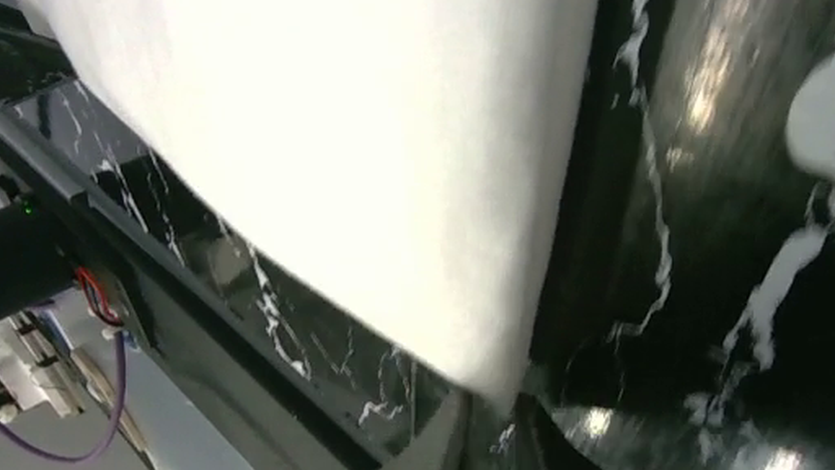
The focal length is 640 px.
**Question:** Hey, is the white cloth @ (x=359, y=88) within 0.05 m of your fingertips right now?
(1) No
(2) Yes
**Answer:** (1) No

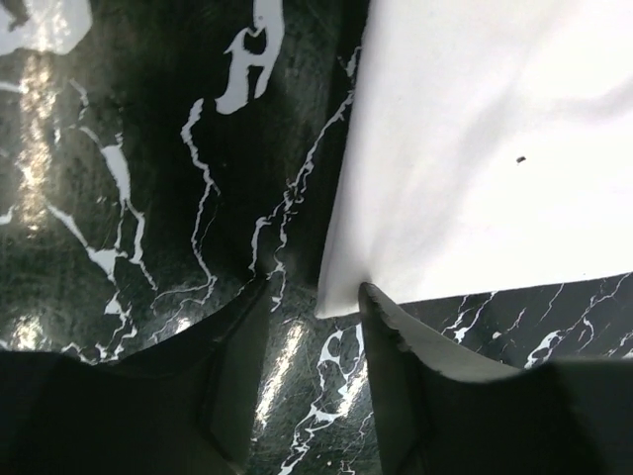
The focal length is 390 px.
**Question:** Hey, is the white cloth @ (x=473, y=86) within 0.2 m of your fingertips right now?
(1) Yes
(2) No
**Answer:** (1) Yes

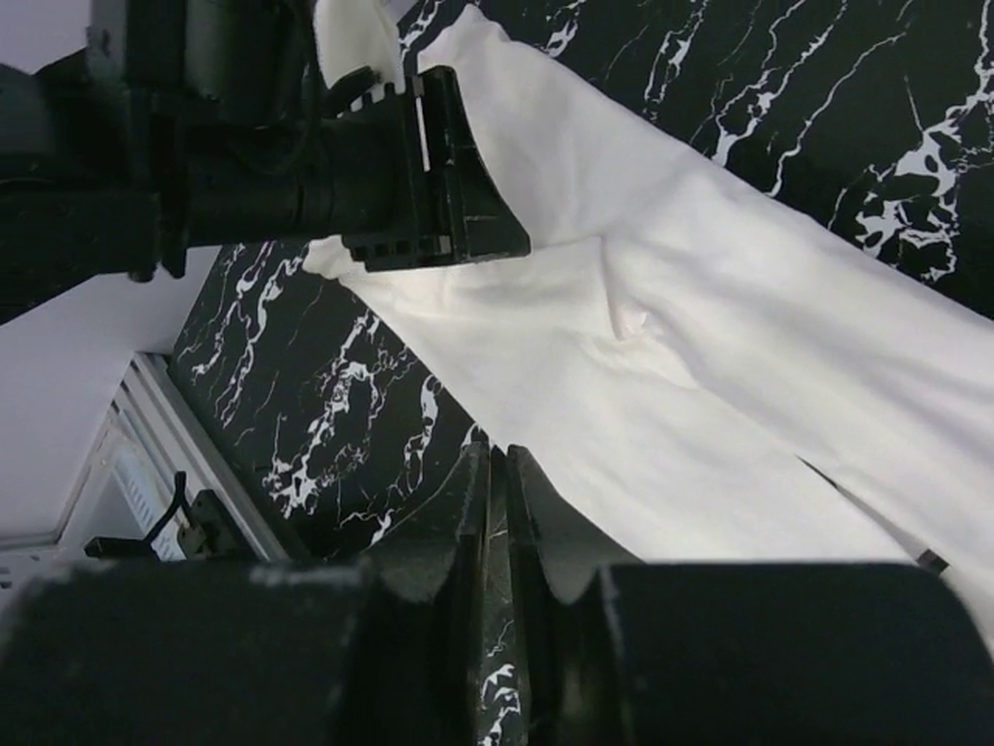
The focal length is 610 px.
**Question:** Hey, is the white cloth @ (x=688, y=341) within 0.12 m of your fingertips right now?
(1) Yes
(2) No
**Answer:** (2) No

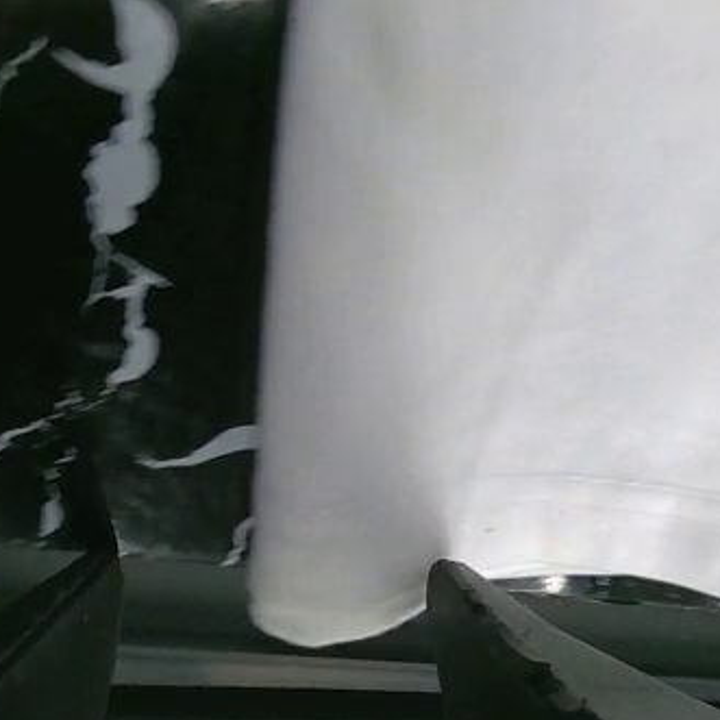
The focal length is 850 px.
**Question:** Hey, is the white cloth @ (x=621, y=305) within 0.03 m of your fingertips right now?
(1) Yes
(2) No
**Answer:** (2) No

